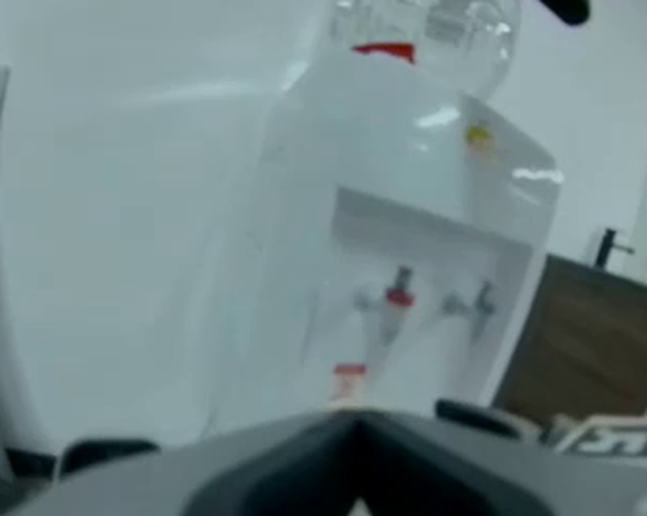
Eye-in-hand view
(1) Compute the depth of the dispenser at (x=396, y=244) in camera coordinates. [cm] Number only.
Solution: 27.3
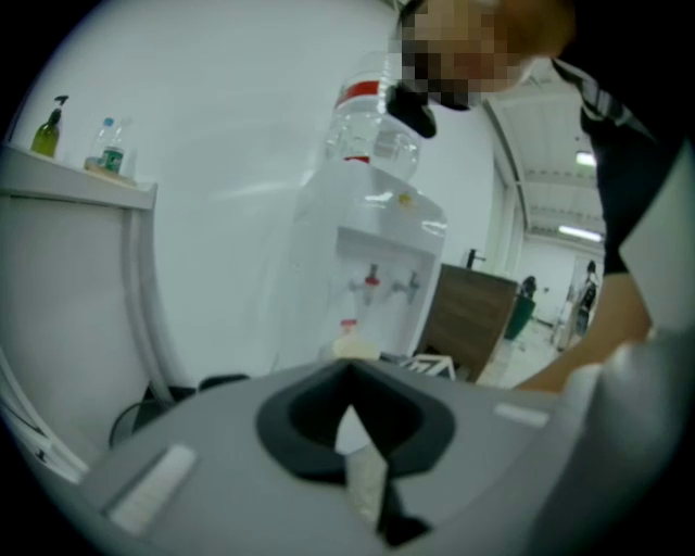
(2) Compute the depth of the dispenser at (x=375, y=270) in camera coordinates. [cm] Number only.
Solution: 25.2
